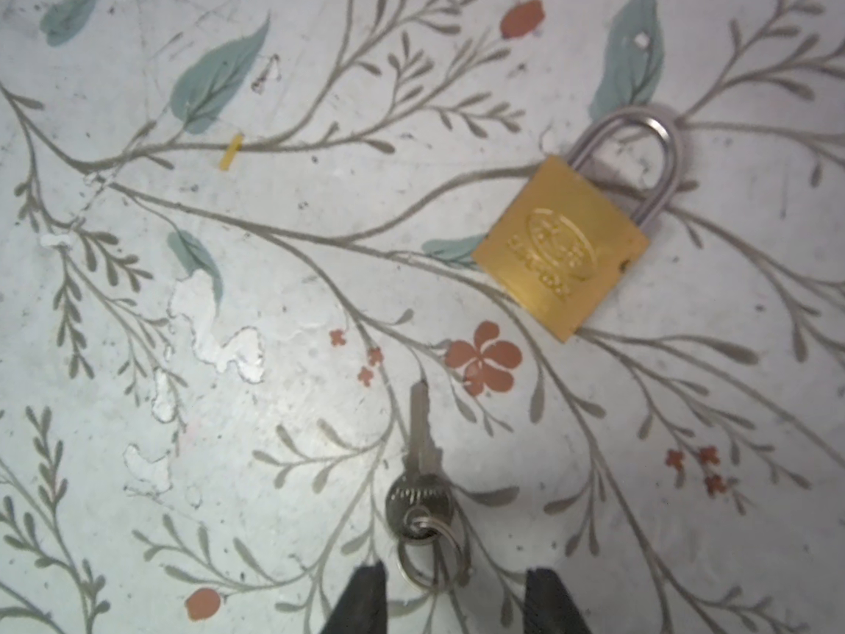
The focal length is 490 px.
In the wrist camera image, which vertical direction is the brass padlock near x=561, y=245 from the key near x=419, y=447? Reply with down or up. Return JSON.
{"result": "up"}

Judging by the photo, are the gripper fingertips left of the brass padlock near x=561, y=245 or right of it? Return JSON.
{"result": "left"}

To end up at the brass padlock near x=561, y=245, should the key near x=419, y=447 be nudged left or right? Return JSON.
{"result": "right"}

